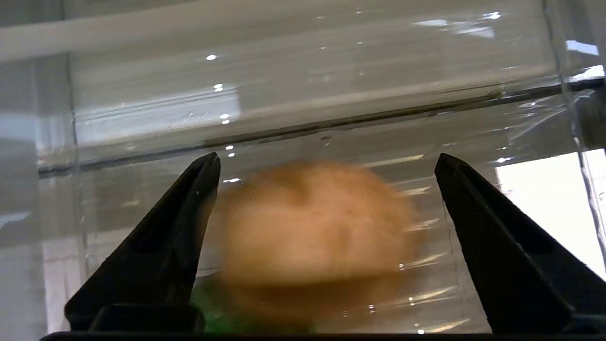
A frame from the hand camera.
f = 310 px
Estimate how far from the lens the point at (x=147, y=194) is. Roughly is fine.
Answer:
The depth is 27 centimeters.
Please estimate how far the point at (x=147, y=194) lies from the point at (x=31, y=197). Roughly is fine.
Answer:
Close to 10 centimeters.
Depth reading at the point at (x=485, y=128)? Roughly is fine.
Answer:
The camera is 27 centimeters from the point at (x=485, y=128).
quick q: the point at (x=444, y=127) under 40 centimeters from the cam? (yes/no)
Answer:
yes
Is the point at (x=31, y=197) more distant from the camera than 50 centimeters? (yes/no)
Answer:
no
